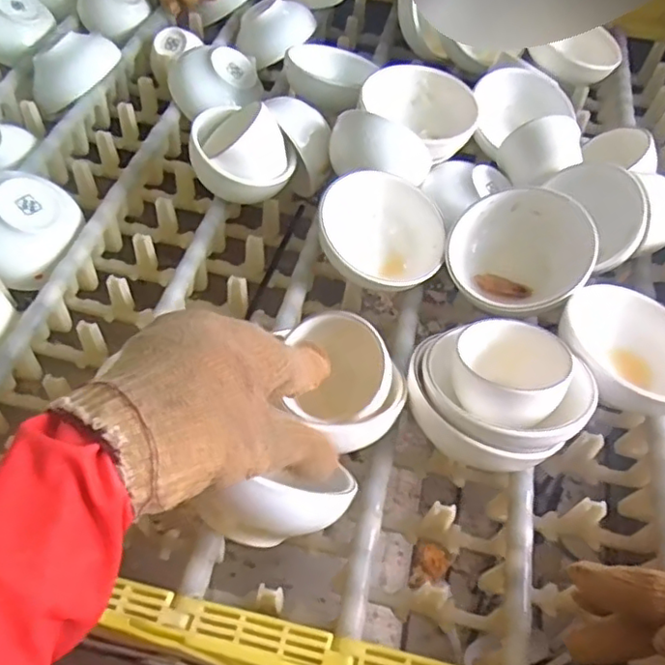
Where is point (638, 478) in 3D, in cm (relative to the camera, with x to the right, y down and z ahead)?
(24.3, 11.6, 48.4)

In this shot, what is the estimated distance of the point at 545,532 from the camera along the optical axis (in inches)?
18.42

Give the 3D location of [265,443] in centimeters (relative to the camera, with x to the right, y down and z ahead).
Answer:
(-3.5, 5.8, 32.0)

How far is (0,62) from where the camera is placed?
0.749 m

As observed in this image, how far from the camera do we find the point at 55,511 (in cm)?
25.2

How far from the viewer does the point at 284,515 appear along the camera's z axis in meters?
0.340

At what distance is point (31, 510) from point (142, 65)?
0.685m

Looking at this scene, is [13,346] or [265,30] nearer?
[13,346]

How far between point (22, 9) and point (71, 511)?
2.467 ft

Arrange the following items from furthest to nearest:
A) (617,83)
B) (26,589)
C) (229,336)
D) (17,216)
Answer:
(617,83) > (17,216) > (229,336) > (26,589)

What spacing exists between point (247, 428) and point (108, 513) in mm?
77

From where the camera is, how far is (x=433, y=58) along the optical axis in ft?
2.441

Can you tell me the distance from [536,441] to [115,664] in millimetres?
284

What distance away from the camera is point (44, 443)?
0.260 meters

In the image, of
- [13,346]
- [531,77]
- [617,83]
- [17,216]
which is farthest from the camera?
[617,83]

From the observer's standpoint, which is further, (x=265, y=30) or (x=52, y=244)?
(x=265, y=30)

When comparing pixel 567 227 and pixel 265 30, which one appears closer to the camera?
pixel 567 227

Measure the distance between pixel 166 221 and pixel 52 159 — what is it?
0.165 metres

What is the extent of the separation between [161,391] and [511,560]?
0.263m

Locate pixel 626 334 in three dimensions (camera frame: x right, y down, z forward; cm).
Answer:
(24.2, 0.2, 50.0)

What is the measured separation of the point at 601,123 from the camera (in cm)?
77.9

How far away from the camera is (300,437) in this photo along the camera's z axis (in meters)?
0.345

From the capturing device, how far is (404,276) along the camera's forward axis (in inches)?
22.03
